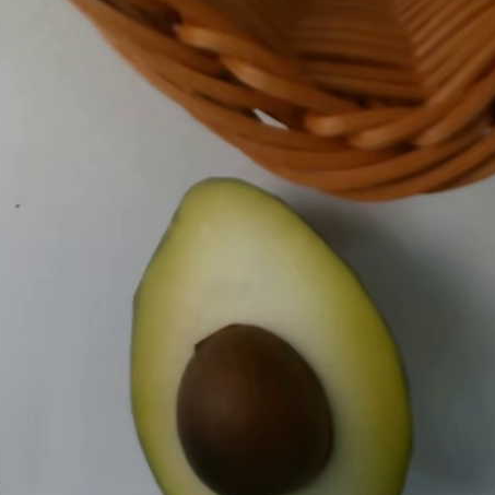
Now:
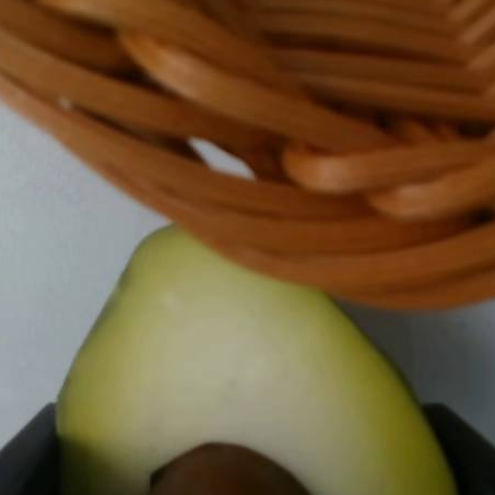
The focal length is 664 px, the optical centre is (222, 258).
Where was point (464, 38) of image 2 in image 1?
[416, 53]
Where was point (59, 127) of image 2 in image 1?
[190, 104]
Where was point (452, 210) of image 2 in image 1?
[389, 143]
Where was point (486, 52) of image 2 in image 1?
[426, 61]
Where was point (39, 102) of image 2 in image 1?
[181, 91]
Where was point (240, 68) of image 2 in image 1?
[281, 72]
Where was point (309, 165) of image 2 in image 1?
[317, 122]
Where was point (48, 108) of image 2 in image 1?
[185, 94]
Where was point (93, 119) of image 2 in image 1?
[207, 100]
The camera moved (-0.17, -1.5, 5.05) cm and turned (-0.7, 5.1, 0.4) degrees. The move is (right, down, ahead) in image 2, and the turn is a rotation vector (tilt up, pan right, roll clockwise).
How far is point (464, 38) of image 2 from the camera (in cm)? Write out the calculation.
Same point in image 1: (416, 53)
Lens distortion: small
With the camera's turn undone = (416, 53) rotated by (0.7, -5.1, -0.4) degrees = (353, 47)
Disparity in x = 353 - 464 = -111 px
Pixels from centre = 353 - 222 = 131 px
Depth = (focal length * move right - pixels from centre * move ahead) / disparity = (664 * (-0.17) - 131 * 5.05) / (-111) = (-112.88 - 661.55) / (-111) = -774.43 / (-111) = 7.0 cm
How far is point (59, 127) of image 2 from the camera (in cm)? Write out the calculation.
Same point in image 1: (190, 104)
Lens distortion: small
With the camera's turn undone = (190, 104) rotated by (0.7, -5.1, -0.4) degrees = (129, 95)
Disparity in x = 129 - 59 = 70 px
Pixels from centre = 129 - 222 = -93 px
Depth = (focal length * move right - pixels from centre * move ahead) / disparity = (664 * (-0.17) - (-93) * 5.05) / 70 = (-112.88 - (-469.65)) / 70 = 356.77 / 70 = 5.1 cm
